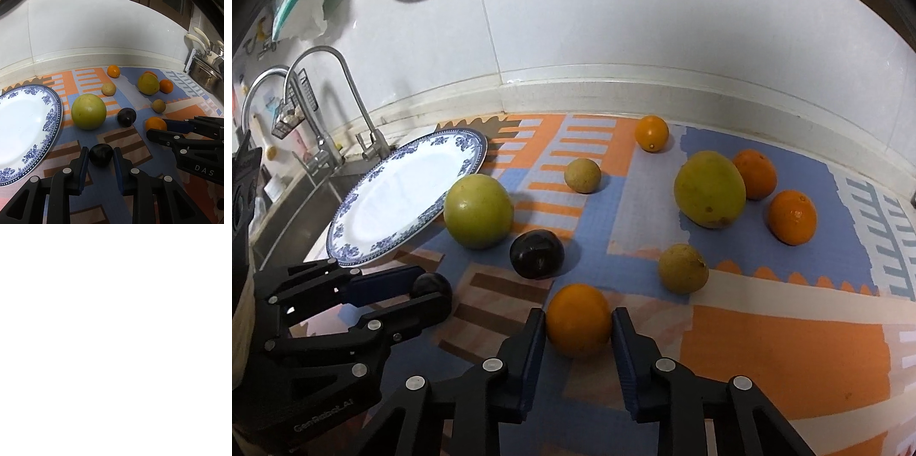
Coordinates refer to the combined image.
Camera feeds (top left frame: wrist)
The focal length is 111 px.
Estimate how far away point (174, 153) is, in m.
0.09
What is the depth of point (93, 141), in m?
0.15
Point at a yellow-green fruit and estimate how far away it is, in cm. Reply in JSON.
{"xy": [148, 84], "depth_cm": 20.3}
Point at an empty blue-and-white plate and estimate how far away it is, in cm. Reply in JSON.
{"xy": [12, 129], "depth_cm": 14.3}
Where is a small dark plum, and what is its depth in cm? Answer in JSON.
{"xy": [101, 157], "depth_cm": 11.5}
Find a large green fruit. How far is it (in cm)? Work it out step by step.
Location: (89, 111)
Edge pixels: (89, 93), (89, 130)
Span in the image = 130 - 93 = 37 px
Actual span ≈ 4.8 cm
Distance = focal length * actual span / span in the image = 111 * 4.8 / 37 = 14.4 cm
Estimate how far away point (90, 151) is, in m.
0.12
